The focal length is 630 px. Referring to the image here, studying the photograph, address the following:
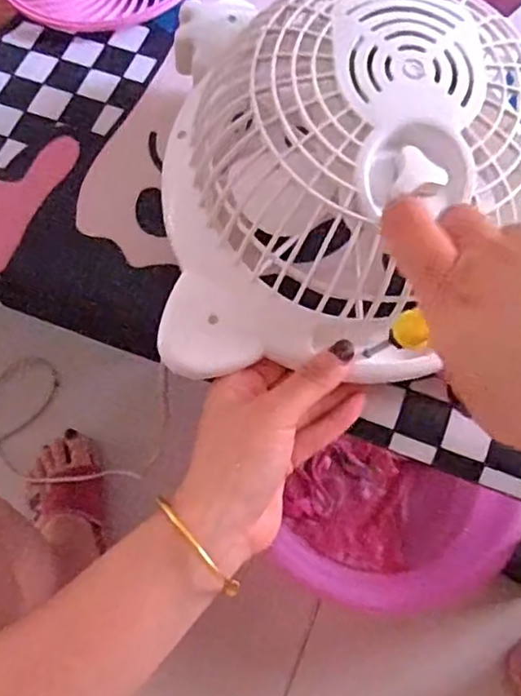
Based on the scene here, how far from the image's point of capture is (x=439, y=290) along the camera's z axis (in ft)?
0.75

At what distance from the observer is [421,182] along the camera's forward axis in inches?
11.79

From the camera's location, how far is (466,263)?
0.22 metres

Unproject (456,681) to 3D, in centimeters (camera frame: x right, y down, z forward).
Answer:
(21.9, 37.4, 74.4)

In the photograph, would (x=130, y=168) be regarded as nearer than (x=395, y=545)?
Yes

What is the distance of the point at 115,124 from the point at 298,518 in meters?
0.52

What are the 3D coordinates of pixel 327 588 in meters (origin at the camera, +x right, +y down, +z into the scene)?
(0.078, 0.286, 0.774)

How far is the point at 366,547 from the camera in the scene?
2.564 feet

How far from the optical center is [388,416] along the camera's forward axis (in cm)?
40.1

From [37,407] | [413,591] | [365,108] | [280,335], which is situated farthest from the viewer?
[37,407]

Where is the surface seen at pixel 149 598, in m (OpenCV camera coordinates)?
(-0.053, 0.119, 0.305)

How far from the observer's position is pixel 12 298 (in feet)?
1.40

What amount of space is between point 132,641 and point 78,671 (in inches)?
1.12

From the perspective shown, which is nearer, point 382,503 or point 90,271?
point 90,271

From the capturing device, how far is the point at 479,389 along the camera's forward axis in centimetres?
21.6

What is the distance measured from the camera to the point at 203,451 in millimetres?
332

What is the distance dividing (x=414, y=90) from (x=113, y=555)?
0.874 feet

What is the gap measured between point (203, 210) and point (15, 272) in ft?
0.51

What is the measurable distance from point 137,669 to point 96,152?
0.34 metres

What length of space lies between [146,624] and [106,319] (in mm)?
201

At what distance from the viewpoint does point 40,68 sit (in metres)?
0.49

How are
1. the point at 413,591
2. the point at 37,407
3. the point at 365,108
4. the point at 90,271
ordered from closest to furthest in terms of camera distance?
the point at 365,108, the point at 90,271, the point at 413,591, the point at 37,407

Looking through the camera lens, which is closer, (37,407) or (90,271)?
(90,271)
